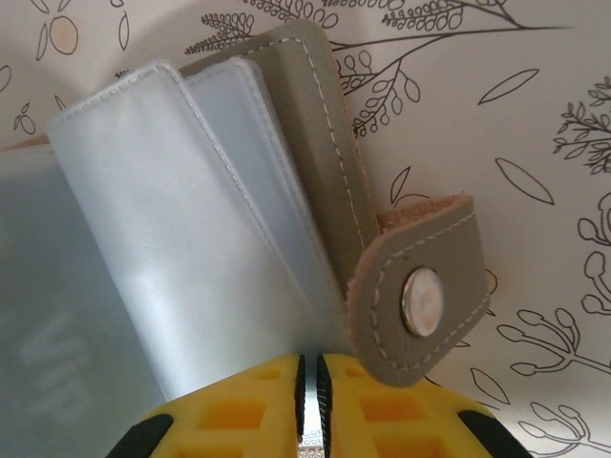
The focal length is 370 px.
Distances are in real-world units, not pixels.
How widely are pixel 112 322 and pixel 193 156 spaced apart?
0.176 ft

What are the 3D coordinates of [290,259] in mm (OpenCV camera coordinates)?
(-4, 7, 82)

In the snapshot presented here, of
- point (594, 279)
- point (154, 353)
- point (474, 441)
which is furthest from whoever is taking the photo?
point (154, 353)

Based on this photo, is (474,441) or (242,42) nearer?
(474,441)

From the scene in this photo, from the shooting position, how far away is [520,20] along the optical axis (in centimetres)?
6.7

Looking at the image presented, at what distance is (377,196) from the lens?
82 millimetres

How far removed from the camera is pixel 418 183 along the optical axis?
7.9 centimetres

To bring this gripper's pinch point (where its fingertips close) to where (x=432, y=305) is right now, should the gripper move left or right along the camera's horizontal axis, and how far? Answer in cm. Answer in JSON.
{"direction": "right", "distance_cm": 1.9}

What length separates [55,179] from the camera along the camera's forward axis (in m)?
0.093

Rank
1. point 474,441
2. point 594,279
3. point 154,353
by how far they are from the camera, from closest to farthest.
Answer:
point 474,441, point 594,279, point 154,353

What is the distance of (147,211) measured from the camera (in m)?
0.085

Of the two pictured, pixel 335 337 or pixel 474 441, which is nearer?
pixel 474 441

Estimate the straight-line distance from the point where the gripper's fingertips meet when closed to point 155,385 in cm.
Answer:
4.7

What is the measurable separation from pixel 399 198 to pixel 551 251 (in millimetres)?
32

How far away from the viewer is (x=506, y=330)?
0.081m

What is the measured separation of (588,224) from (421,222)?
0.124ft

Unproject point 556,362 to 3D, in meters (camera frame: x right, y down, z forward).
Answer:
(0.054, 0.029, 0.080)

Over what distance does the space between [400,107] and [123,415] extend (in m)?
0.107

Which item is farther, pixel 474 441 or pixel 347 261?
pixel 347 261

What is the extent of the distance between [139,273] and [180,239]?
0.015 meters

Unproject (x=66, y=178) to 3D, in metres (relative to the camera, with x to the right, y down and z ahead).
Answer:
(-0.061, -0.013, 0.094)

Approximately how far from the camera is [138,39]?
8.9cm

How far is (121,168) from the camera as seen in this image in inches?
3.28

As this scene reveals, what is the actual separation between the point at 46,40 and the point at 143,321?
7.8 cm

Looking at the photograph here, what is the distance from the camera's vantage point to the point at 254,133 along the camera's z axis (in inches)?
2.96

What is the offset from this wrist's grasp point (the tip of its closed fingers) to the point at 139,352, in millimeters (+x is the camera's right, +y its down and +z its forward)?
(-48, -1, 9)
